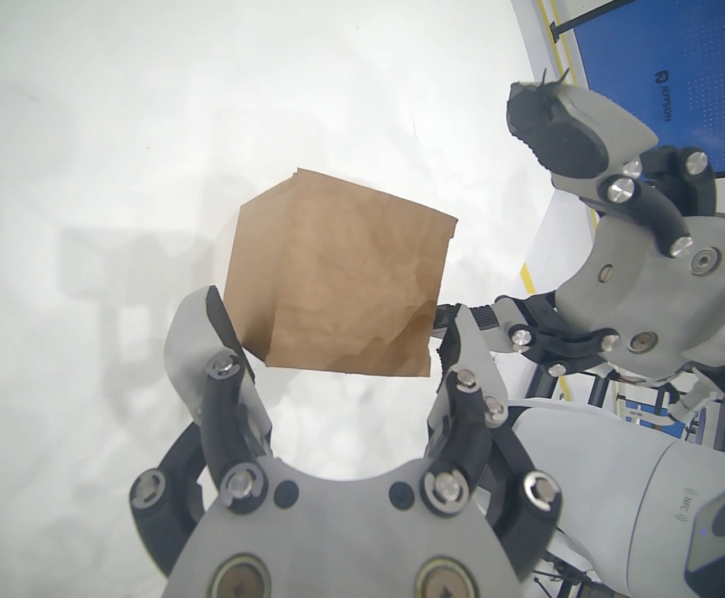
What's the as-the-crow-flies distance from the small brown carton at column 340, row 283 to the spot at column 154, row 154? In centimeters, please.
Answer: Straight line: 13 centimeters.
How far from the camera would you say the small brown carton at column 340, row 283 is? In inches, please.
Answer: Depth: 4 inches.
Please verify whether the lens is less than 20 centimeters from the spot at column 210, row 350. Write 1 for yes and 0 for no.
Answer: 1
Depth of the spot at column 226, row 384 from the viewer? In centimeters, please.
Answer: Estimated at 8 centimeters.
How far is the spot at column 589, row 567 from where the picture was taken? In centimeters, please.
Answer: Roughly 32 centimeters from the viewpoint.
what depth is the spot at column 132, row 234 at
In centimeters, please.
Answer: Roughly 14 centimeters from the viewpoint.
